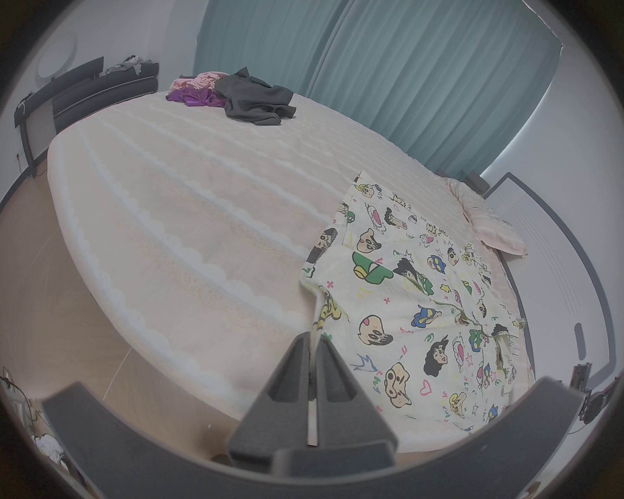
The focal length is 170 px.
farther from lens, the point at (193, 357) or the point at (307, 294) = point at (307, 294)
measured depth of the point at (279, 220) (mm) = 208
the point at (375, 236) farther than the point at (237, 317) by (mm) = 112
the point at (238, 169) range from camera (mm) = 238
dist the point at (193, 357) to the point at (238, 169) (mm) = 251
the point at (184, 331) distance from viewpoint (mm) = 106
